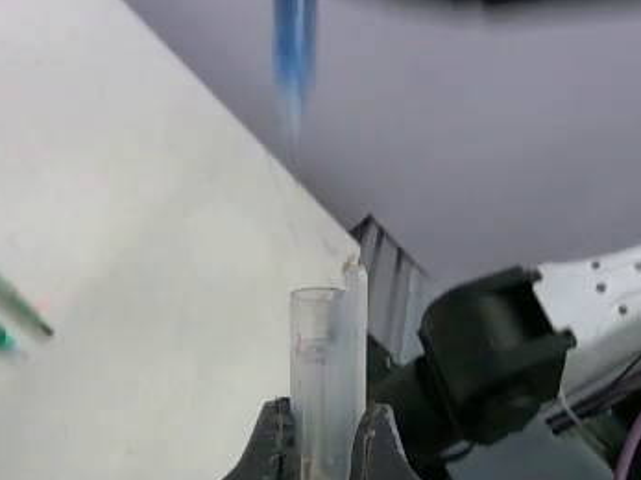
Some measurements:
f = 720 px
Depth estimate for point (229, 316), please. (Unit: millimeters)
471mm
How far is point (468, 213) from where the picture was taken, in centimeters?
72.5cm
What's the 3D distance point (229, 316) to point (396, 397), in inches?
4.7in
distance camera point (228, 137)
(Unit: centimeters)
63.2cm
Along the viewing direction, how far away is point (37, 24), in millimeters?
518mm
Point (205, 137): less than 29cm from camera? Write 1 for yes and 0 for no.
0
